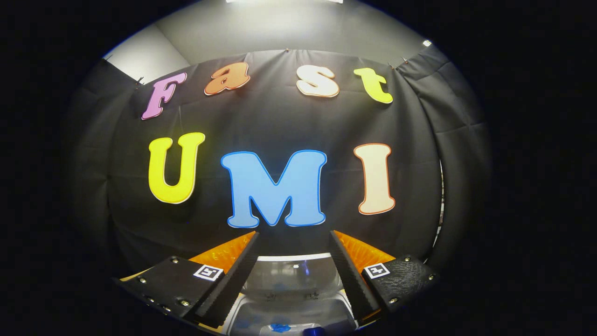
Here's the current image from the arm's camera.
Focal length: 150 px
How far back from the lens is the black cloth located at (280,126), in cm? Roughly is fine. 52 cm or so.
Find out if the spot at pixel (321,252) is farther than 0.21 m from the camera yes
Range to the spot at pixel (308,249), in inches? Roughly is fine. Its depth is about 18 in.
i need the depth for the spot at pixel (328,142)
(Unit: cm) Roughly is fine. Estimated at 52 cm.
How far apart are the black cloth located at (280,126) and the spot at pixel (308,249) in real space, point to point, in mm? Around 508 mm.
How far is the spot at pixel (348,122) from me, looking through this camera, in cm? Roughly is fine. The spot at pixel (348,122) sits about 54 cm away.
